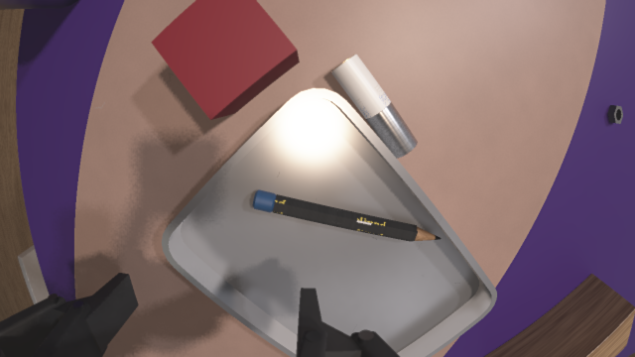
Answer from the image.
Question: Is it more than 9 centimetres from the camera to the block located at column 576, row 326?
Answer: yes

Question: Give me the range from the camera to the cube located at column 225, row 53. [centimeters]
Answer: 9.7 centimetres

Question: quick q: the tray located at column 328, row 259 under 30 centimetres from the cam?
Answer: yes

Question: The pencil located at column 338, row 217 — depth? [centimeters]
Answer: 14.3 centimetres

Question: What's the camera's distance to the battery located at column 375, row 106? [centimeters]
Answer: 12.8 centimetres

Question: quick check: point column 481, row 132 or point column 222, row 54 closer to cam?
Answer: point column 222, row 54

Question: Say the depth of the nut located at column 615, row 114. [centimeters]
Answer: 13.9 centimetres

